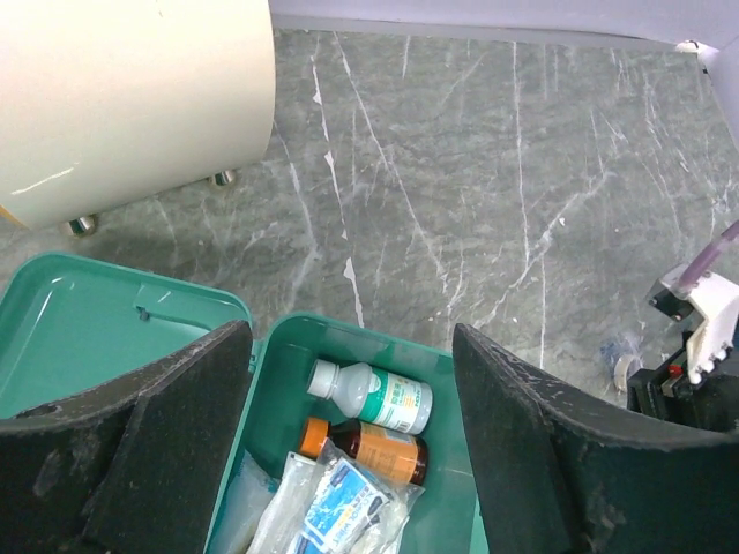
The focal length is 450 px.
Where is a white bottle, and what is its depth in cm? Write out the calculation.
Location: (372, 392)
Opposite edges: (312, 378), (431, 411)
Apparent size = sqrt((431 - 312)**2 + (411 - 378)**2) = 123 px
Actual size ~ 10.0 cm
Distance = focal length * actual size / apparent size = 450 * 10.0 / 123 = 36.6 cm
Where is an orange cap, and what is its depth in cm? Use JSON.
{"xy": [314, 436], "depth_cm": 34.4}
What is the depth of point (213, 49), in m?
0.236
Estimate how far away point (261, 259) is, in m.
0.414
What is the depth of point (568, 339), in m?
0.475
